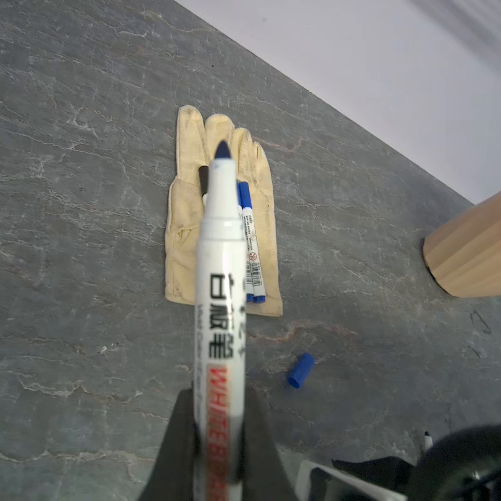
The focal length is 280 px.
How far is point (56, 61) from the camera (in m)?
0.325
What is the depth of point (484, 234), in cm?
38.0
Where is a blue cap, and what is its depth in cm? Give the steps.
Location: (301, 371)
Edge pixels: (291, 386), (311, 355)
Span in pixels = √((311 - 291)² + (386 - 355)²) = 37 px
Physical span ≈ 3.6 cm
Depth = focal length × physical span / span in pixels = 280 × 3.6 / 37 = 27.2 cm
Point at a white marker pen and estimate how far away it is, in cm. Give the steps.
Location: (220, 314)
Edge pixels: (194, 321), (245, 321)
Span in pixels = 245 - 194 = 51 px
Physical span ≈ 1.2 cm
Depth = focal length × physical span / span in pixels = 280 × 1.2 / 51 = 6.6 cm
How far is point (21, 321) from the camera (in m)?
0.218
